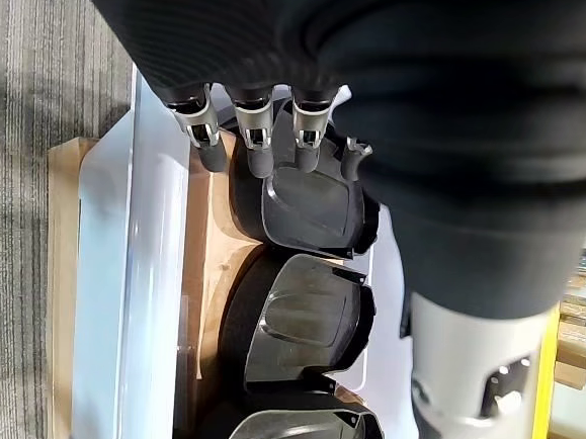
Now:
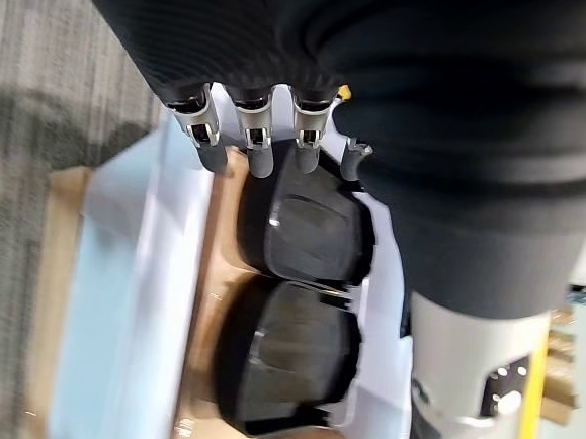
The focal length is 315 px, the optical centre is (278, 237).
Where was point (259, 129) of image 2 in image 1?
on the gripper
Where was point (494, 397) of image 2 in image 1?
on the gripper
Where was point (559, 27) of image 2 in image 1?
on the gripper
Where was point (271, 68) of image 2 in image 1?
on the gripper
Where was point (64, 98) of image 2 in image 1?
[56, 72]
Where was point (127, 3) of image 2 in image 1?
on the gripper
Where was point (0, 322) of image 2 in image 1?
[14, 300]
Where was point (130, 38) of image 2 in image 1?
on the gripper
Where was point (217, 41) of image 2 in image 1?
on the gripper
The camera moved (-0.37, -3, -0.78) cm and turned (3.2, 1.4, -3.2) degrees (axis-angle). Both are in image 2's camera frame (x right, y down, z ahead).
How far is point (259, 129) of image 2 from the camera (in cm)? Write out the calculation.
Same point in image 1: it moves with the camera, so can't triangulate
Estimated depth ≈ 16.1 cm
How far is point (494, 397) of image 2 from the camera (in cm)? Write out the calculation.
Same point in image 1: it moves with the camera, so can't triangulate
Estimated depth ≈ 6.6 cm
